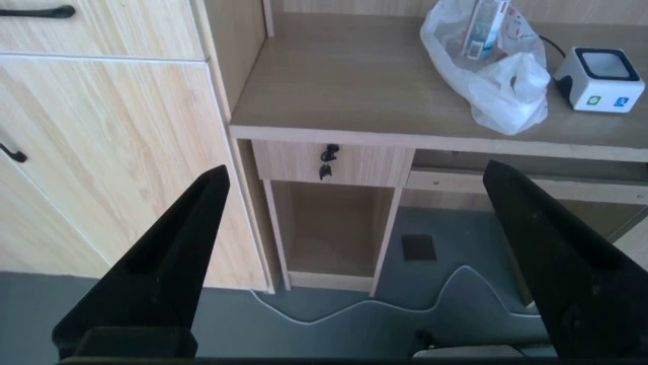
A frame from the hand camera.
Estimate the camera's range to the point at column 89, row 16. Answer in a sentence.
The distance from the camera to the point at column 89, row 16 comes out to 438 mm.

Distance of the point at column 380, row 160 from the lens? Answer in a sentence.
Seen from the camera, the point at column 380, row 160 lies at a depth of 610 mm.

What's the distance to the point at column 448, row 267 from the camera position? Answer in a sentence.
Along the camera's viewing axis, the point at column 448, row 267 is 1131 mm out.

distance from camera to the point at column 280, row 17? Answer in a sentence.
From the viewpoint of this photo, the point at column 280, row 17 is 808 mm away.

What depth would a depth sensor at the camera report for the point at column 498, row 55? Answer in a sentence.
In camera coordinates, the point at column 498, row 55 has a depth of 630 mm.

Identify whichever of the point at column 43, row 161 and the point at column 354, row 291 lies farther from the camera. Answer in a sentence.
Of the point at column 43, row 161 and the point at column 354, row 291, the one with the larger depth is the point at column 354, row 291.

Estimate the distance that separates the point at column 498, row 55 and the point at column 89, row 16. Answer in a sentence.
A straight line from the point at column 498, row 55 to the point at column 89, row 16 would be 671 mm long.

